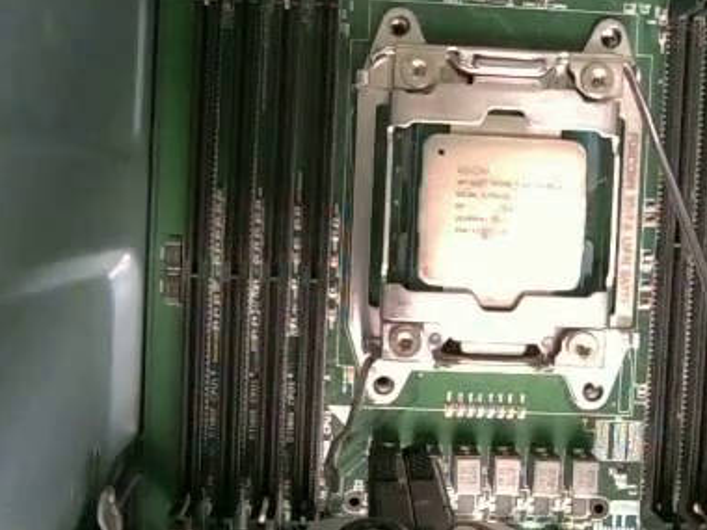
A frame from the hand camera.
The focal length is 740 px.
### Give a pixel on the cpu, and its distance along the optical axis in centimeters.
(503, 212), 19 centimetres

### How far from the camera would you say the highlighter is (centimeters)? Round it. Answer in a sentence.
I can't tell, because I don't see any highlighter.

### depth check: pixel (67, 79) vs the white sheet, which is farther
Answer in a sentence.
I can't see the white sheet here.

